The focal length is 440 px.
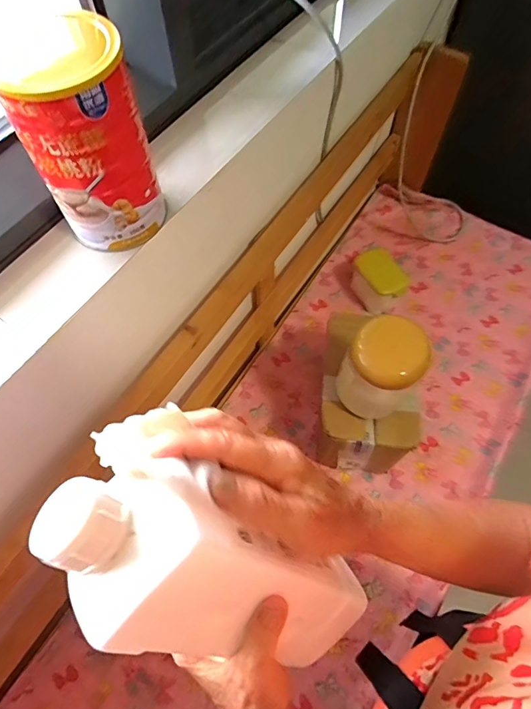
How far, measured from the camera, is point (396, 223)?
1023mm

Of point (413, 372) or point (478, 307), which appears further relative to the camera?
point (478, 307)

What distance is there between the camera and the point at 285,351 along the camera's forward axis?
868 millimetres

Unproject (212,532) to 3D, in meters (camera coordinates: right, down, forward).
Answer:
(-0.026, 0.086, 0.207)

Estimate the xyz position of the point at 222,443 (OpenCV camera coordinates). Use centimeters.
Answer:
(-2.3, 4.8, 23.4)

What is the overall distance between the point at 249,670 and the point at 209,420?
146mm

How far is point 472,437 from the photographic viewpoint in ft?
2.627

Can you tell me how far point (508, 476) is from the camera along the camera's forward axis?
1537 mm

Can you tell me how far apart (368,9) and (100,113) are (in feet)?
2.896

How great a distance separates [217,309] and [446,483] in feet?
1.694

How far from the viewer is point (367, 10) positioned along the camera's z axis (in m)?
0.945

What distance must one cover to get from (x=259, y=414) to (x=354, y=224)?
1.675 ft

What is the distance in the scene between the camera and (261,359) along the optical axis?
0.862 metres

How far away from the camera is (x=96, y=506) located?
0.630ft

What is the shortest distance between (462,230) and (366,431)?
0.626 metres

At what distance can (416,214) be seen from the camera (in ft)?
3.334

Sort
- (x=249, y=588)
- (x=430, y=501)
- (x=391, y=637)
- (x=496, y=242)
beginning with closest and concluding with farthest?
(x=249, y=588)
(x=391, y=637)
(x=430, y=501)
(x=496, y=242)

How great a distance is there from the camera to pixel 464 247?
38.72 inches

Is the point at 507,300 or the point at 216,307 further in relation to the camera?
the point at 507,300

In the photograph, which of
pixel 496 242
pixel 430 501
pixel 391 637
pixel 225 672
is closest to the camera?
pixel 225 672

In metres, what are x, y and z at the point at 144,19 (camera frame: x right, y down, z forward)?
(-0.124, -0.343, 0.466)

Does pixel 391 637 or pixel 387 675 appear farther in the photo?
pixel 391 637

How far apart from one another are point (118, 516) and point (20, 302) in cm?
34.1
